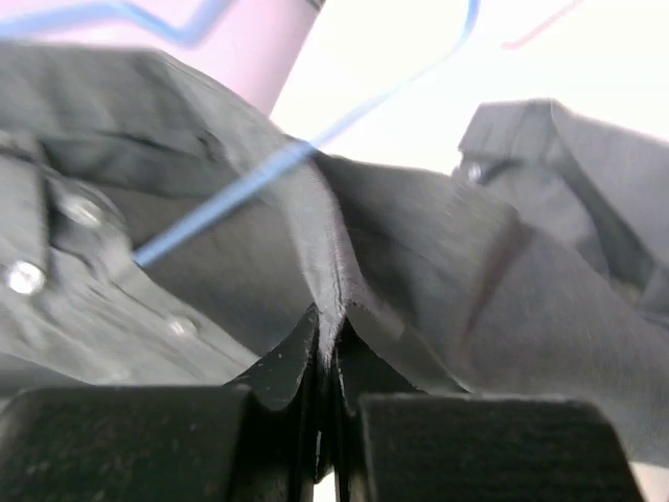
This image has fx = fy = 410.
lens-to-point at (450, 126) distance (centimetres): 42.6
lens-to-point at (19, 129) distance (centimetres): 15.7
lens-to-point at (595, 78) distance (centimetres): 32.8
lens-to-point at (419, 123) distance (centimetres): 46.3
